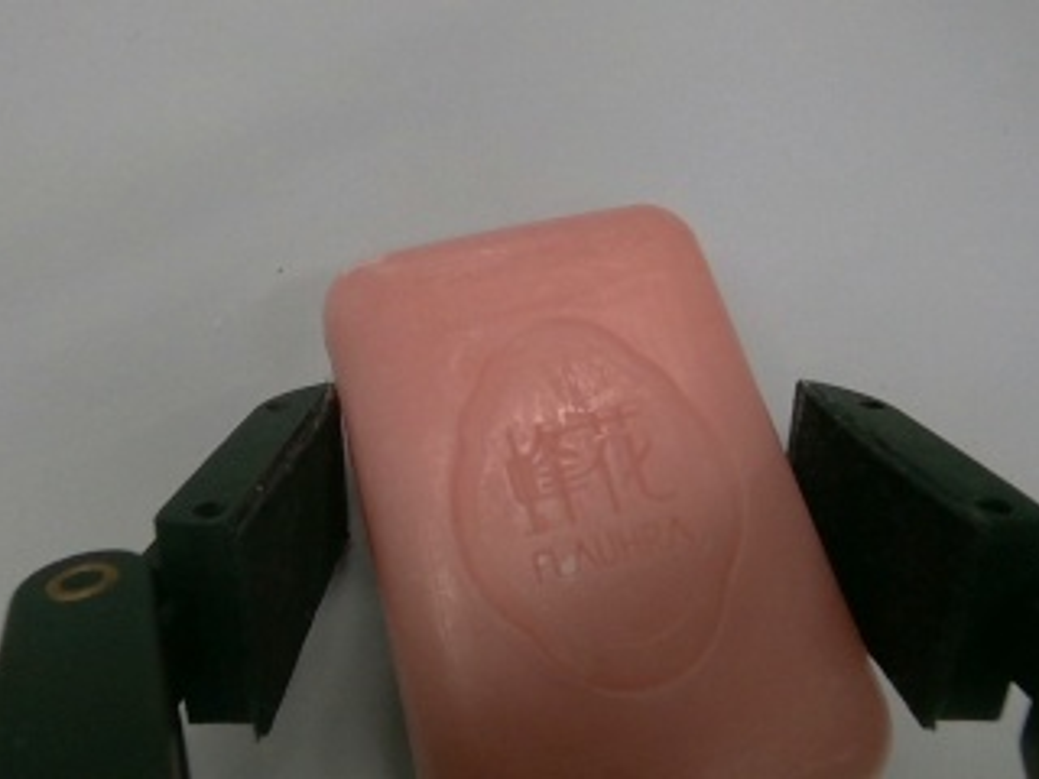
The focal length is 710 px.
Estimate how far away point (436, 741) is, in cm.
7.5
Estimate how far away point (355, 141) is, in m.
0.131
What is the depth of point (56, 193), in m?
0.123
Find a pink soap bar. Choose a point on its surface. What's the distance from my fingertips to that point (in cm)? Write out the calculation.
Where the fingertips would meet: pixel (553, 436), depth ≈ 11.4 cm
Pink soap bar: pixel (625, 637), depth ≈ 7.7 cm
Ahead = object depth − fingertip depth = 7.7 − 11.4 = -3.7 cm
Right of the fingertips ≈ 0.5 cm
Down from the fingertips ≈ 2.0 cm
Straight-line distance = √(ahead² + right² + down²) = √((-3.7)² + 0.5² + 2.0²) = 4.2 cm
